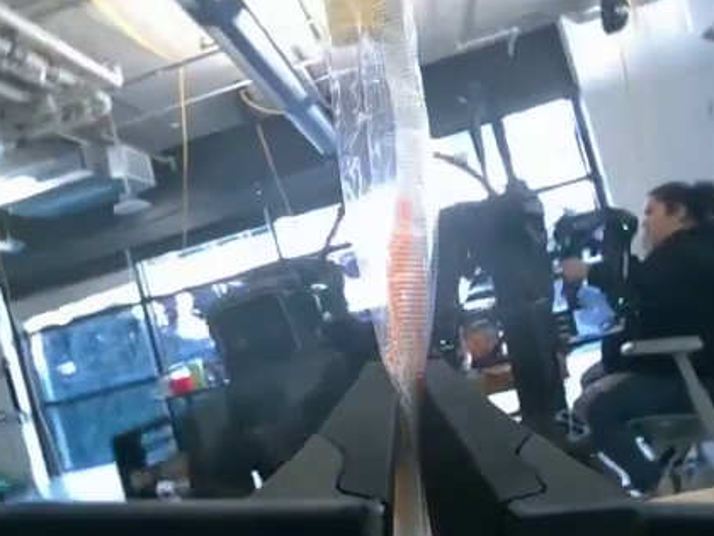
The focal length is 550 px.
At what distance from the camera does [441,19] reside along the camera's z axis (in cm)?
441.0

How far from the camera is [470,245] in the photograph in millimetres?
548

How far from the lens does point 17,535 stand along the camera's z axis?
3.4cm

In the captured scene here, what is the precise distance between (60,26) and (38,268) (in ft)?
8.43

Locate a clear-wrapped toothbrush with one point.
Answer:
(393, 227)

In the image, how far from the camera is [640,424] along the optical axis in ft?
6.28

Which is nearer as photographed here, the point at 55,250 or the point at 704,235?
the point at 704,235

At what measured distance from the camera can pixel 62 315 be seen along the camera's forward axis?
496.5cm

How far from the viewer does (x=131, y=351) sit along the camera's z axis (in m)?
4.86

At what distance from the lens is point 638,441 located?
1921 millimetres

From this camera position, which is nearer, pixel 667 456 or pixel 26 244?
pixel 667 456

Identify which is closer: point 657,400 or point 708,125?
point 657,400

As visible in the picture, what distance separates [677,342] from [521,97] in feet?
11.18

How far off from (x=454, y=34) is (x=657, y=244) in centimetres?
333.3

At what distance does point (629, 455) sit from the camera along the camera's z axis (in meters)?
1.93

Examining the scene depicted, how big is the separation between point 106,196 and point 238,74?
5.415 feet

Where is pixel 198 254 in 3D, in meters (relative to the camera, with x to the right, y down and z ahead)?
(-1.394, -0.118, 4.854)

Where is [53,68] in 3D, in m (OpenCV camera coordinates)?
(-1.904, -1.248, 3.479)
